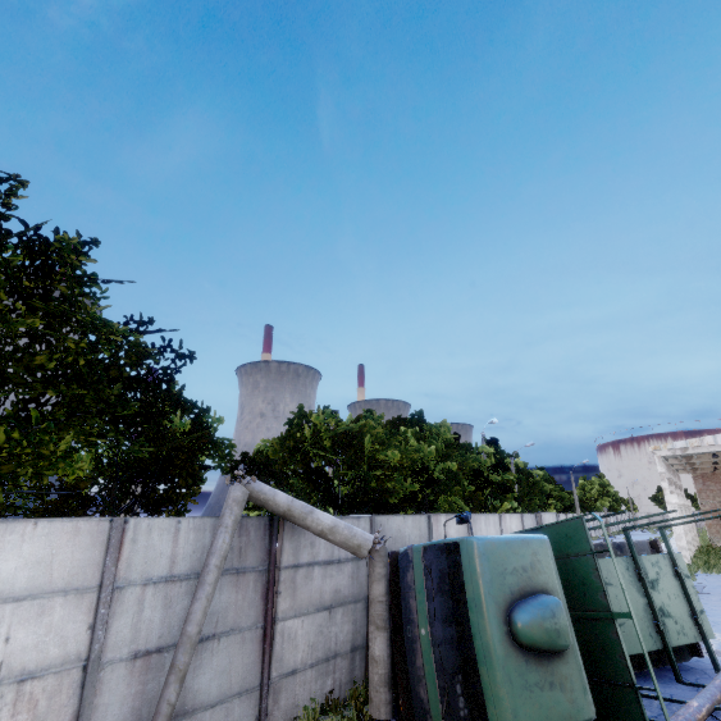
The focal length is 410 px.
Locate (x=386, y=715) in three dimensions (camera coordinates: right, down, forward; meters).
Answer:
(0.48, 6.46, 7.27)

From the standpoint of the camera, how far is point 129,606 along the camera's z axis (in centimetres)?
607

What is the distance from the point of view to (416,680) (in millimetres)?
7099

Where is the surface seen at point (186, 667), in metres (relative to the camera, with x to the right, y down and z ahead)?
(-2.55, 4.55, 6.02)

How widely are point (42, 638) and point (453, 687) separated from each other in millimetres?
6130

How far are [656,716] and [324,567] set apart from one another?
6983 millimetres

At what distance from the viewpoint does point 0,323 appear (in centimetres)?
651

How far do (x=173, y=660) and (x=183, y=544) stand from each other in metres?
1.58

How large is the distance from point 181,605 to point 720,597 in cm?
2330

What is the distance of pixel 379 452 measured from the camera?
13.2 metres

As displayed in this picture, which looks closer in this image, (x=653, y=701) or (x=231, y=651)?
(x=231, y=651)

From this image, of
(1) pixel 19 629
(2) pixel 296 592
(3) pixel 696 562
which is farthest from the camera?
(3) pixel 696 562

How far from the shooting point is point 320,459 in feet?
47.5

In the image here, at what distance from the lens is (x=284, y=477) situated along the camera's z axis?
14.4 meters

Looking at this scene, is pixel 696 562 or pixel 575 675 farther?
pixel 696 562

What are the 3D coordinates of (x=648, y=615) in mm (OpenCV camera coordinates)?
(7063, 6278, 9646)

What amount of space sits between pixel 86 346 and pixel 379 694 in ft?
27.4

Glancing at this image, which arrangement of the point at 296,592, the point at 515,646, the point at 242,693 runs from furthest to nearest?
the point at 296,592
the point at 242,693
the point at 515,646

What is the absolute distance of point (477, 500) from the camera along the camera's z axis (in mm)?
15670

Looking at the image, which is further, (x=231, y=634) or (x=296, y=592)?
(x=296, y=592)

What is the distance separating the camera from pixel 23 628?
523cm

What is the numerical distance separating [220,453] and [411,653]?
884 cm

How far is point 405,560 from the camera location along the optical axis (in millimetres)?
8081
